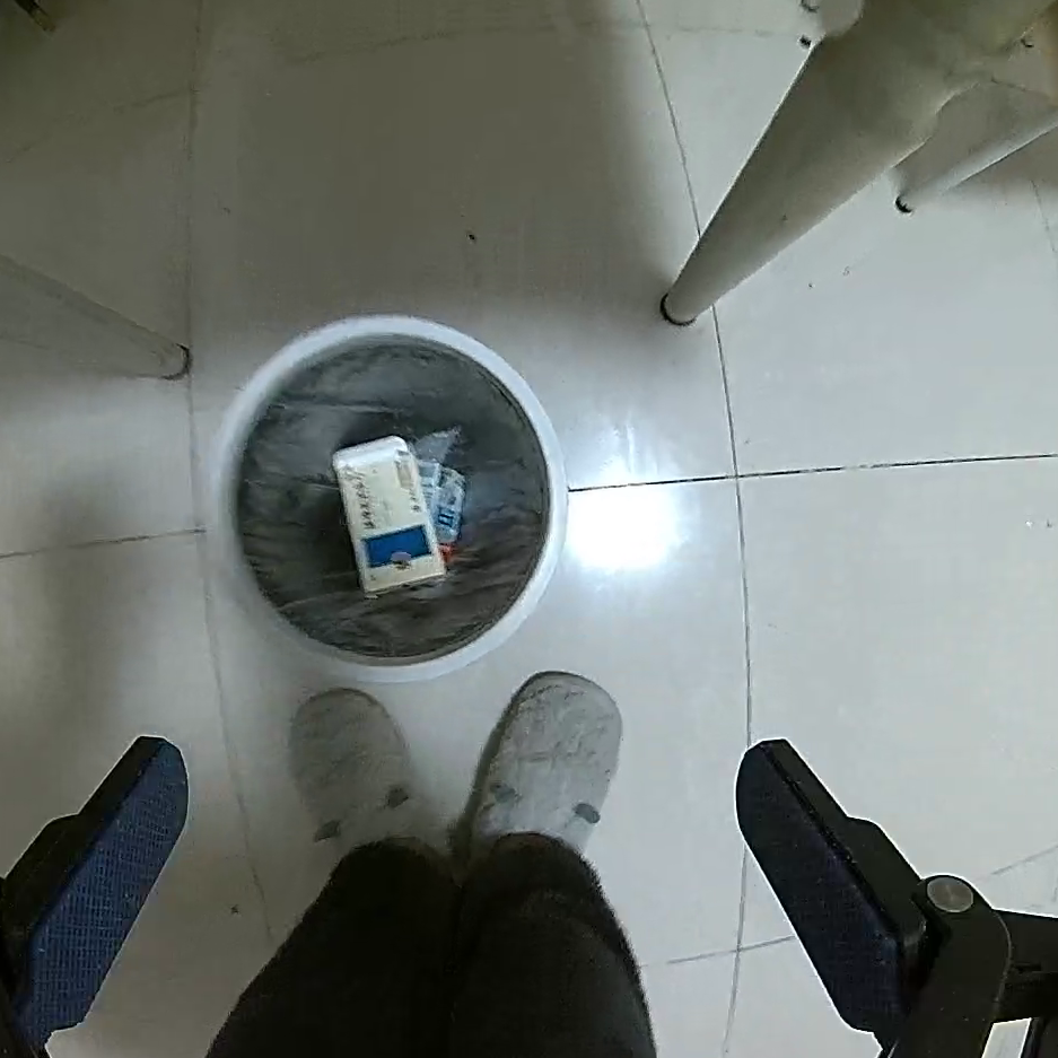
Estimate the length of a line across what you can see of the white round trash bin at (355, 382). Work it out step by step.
True size ≈ 25.2 cm
Edge pixels: (244, 389), (538, 600)
Apparent size = √((538 - 244)² + (600 - 389)²) = 362 px
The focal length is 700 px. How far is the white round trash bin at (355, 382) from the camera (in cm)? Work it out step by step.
Distance from the camera = focal length · true size / apparent size = 700 · 25.2 / 362 = 48.7 cm
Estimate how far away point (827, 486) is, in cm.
70.8
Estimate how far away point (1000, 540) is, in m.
0.696
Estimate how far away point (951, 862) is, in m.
0.730
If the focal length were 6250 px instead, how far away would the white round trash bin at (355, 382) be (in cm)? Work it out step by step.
Distance from the camera = focal length · true size / apparent size = 6250 · 25.2 / 362 = 435.1 cm
